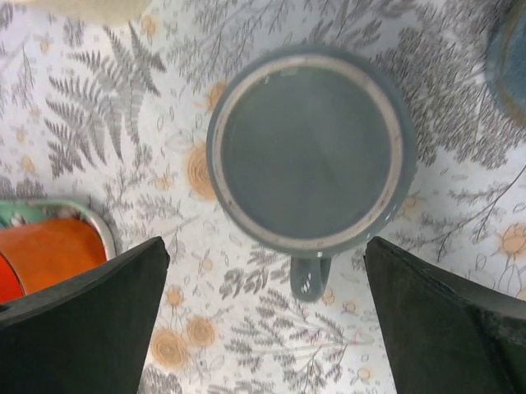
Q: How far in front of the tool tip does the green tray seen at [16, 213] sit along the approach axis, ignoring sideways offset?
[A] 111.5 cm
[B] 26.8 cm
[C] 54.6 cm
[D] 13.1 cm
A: D
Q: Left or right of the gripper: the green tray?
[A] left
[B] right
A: A
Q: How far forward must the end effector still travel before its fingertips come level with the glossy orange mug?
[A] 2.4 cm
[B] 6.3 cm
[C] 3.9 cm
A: C
